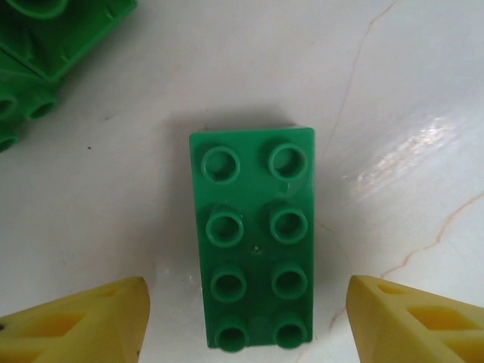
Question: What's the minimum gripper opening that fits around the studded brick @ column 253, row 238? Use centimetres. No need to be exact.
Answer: 3 centimetres

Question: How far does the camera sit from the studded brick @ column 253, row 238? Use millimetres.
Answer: 80 millimetres

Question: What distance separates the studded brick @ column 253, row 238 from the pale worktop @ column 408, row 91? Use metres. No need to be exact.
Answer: 0.07 metres

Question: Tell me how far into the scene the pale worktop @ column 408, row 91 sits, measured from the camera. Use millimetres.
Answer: 92 millimetres

